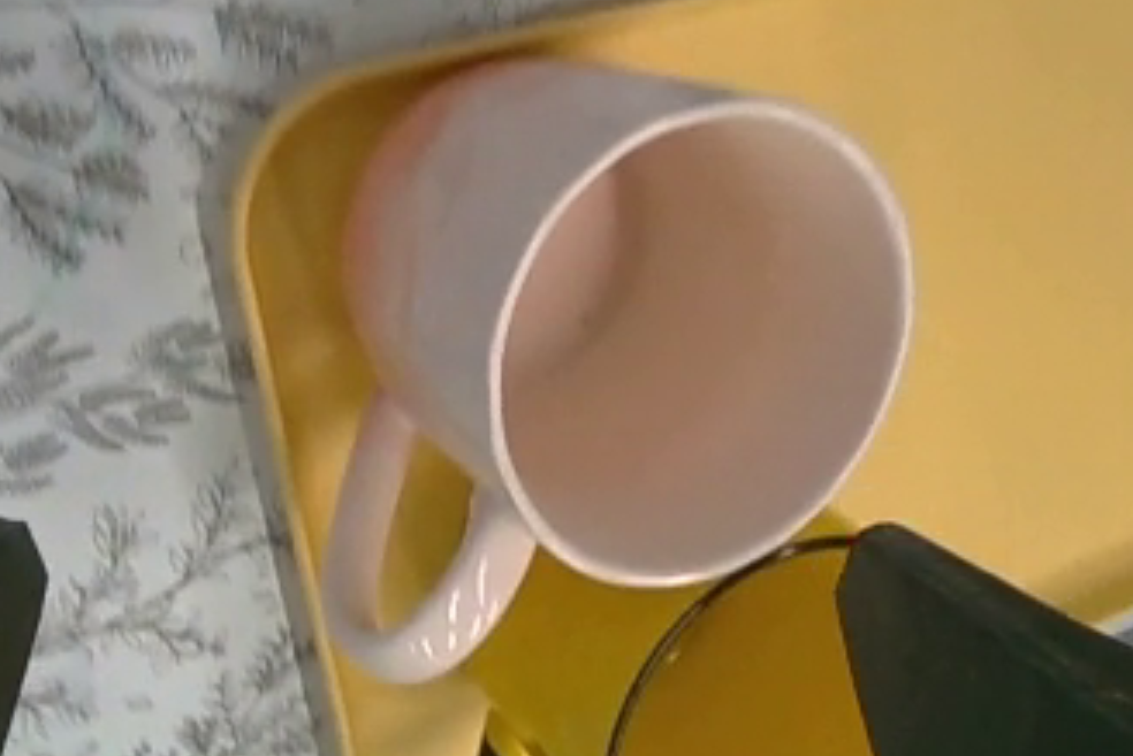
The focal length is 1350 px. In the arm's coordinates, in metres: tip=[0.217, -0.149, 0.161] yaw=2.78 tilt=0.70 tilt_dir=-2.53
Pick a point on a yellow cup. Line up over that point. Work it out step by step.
Yellow cup: at (737, 716)
Where the gripper would land: (136, 257)
Gap right in the picture: about 0.119 m
Gap up in the picture: about -0.109 m
Picture right, in the arm's axes = (cos(yaw), sin(yaw)) = (cos(2.78), sin(2.78)) = (-0.935, 0.354)
Picture up, in the arm's axes = (-sin(yaw), cos(yaw)) = (-0.354, -0.935)
Move = gap right * picture right + gap up * picture up = 0.119 * (-0.935, 0.354) + (-0.109) * (-0.354, -0.935) = (-0.073, 0.144) m
Goal = tip + move = (0.217, -0.149) + (-0.073, 0.144) = (0.144, -0.005) m
Length of the move = sqrt((-0.073)^2 + 0.144^2) = 0.161 m
Lined up before moving (within 0.02 m)? 0.161 >= 0.02, so no
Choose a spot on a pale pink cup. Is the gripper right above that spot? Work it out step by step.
Pale pink cup: at (651, 336)
Where the gripper would land: (136, 257)
Gap right in the picture: about 0.107 m
Gap up in the picture: about -0.022 m
Picture right, in the arm's axes = (cos(yaw), sin(yaw)) = (cos(2.78), sin(2.78)) = (-0.935, 0.354)
Picture up, in the arm's axes = (-sin(yaw), cos(yaw)) = (-0.354, -0.935)
Move = gap right * picture right + gap up * picture up = 0.107 * (-0.935, 0.354) + (-0.022) * (-0.354, -0.935) = (-0.092, 0.058) m
Goal = tip + move = (0.217, -0.149) + (-0.092, 0.058) = (0.125, -0.091) m
Length of the move = sqrt((-0.092)^2 + 0.058^2) = 0.109 m
Lined up (within 0.02 m)? 0.109 >= 0.02, so no
